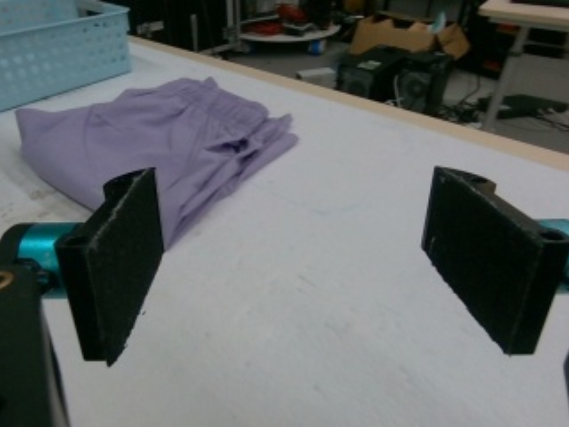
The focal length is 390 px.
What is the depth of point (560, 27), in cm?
107.2
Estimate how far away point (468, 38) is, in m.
2.458
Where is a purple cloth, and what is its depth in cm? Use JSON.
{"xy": [180, 128], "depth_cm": 37.2}
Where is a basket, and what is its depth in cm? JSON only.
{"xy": [31, 48], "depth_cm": 44.8}
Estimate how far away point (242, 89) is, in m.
0.513
